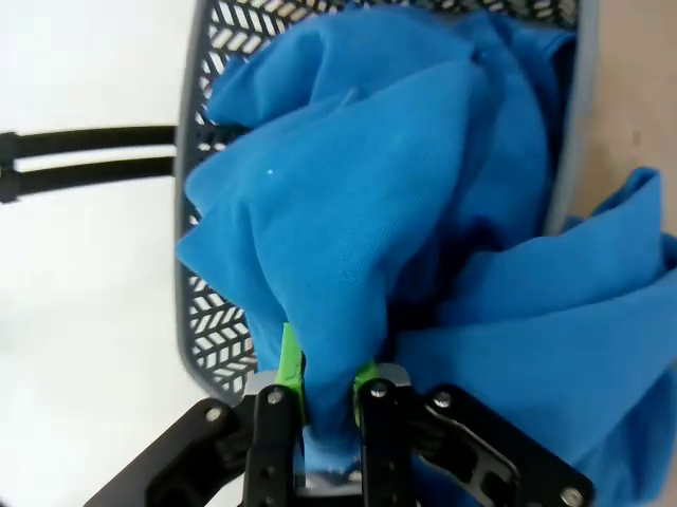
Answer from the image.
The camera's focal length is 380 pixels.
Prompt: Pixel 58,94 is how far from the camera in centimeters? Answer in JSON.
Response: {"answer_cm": 51.8}

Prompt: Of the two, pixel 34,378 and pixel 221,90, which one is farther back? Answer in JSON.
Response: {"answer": "pixel 34,378"}

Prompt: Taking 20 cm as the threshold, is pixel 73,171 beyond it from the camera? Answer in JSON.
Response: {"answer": true}

